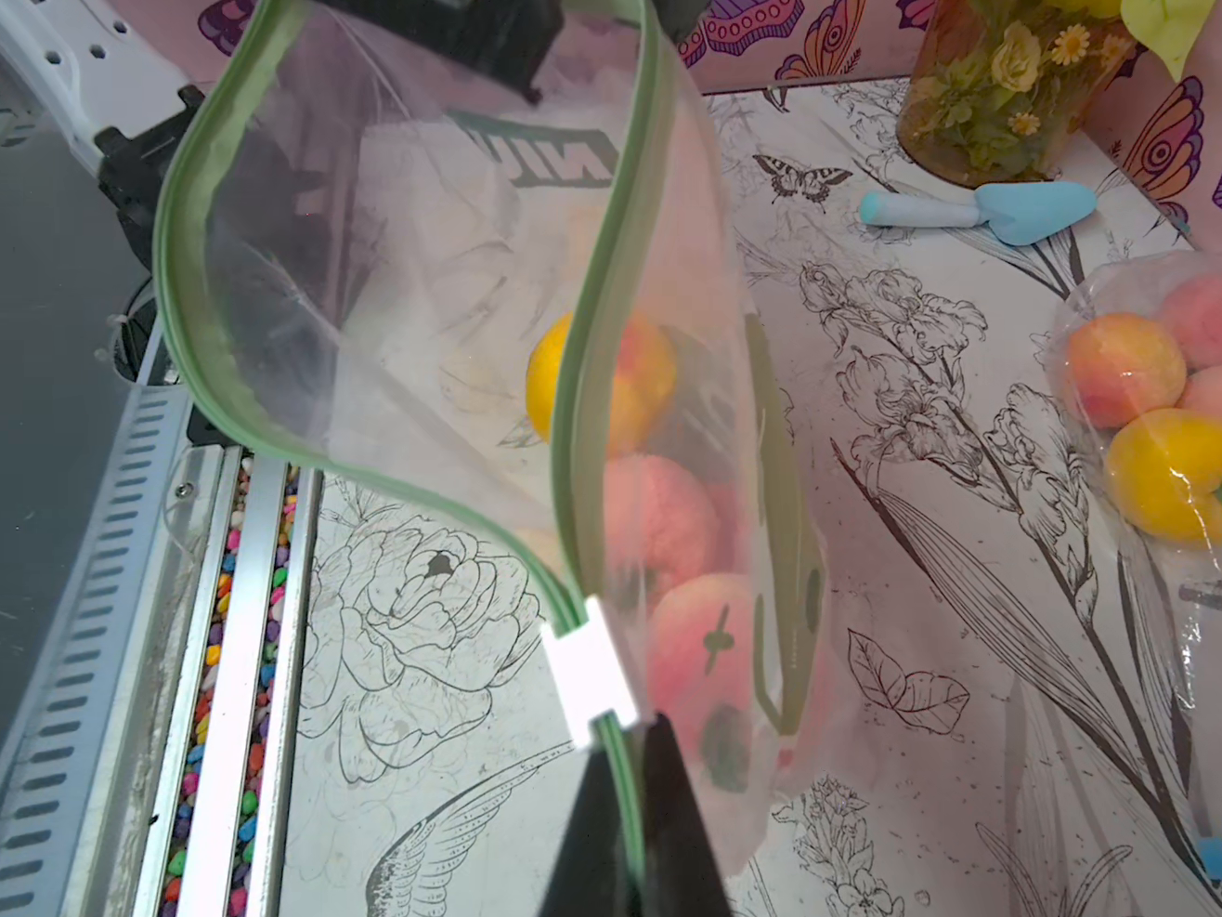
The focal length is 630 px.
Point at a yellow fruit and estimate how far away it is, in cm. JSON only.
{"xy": [1176, 455], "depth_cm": 34.7}
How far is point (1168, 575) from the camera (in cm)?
37.3
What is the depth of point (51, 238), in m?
0.510
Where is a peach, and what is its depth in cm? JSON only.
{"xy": [1126, 366], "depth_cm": 38.1}
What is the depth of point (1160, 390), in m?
0.376
